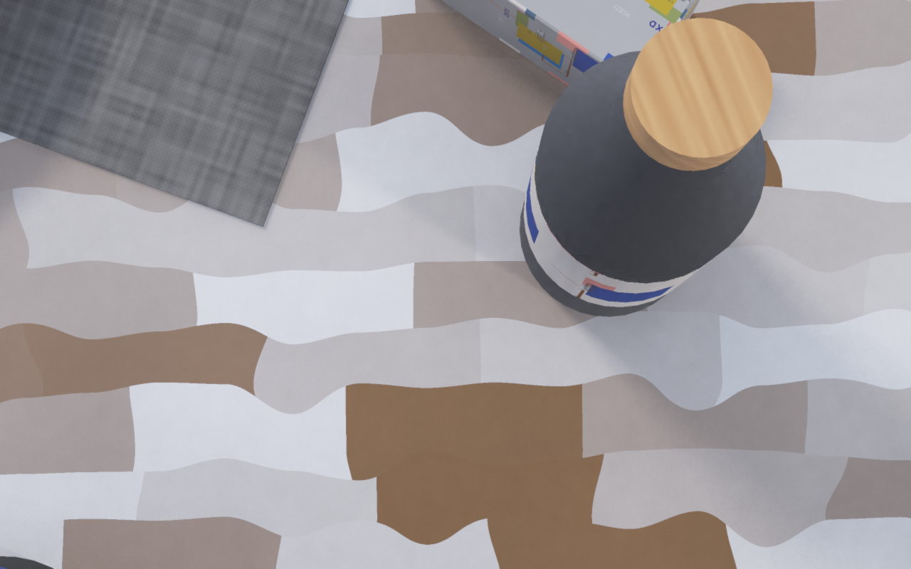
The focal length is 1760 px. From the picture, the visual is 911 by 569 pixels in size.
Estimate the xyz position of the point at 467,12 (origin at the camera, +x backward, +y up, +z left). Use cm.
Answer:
(-59.9, 9.3, -0.4)

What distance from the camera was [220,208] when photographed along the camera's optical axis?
59.9 cm

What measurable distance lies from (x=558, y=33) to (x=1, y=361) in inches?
8.61

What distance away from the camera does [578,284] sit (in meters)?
0.525

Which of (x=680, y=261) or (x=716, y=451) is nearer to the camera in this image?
(x=680, y=261)

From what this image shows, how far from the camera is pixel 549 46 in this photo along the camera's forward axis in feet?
1.871

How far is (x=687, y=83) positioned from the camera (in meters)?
0.370

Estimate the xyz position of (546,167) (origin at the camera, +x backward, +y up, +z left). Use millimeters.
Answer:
(-458, 31, -24)

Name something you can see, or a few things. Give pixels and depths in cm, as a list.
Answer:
- bottle (648, 168): 39.9 cm

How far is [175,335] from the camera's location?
0.596 meters

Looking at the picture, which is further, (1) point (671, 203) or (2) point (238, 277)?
(2) point (238, 277)

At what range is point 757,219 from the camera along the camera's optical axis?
23.64 inches

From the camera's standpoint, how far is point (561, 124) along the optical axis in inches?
17.80

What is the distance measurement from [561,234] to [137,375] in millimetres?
192

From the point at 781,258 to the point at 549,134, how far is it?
0.168 m

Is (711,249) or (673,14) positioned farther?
(673,14)

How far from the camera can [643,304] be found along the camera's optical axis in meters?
0.563

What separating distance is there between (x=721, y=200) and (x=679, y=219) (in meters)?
0.012
